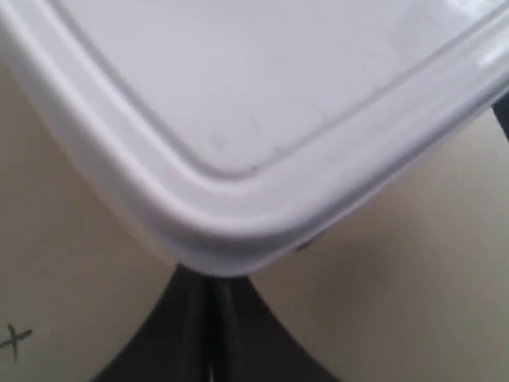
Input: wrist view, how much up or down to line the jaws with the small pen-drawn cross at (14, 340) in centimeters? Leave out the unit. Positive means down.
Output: +2.7
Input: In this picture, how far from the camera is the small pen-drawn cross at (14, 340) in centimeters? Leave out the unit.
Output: 14.7
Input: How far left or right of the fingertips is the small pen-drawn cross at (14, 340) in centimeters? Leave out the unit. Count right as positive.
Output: -5.4
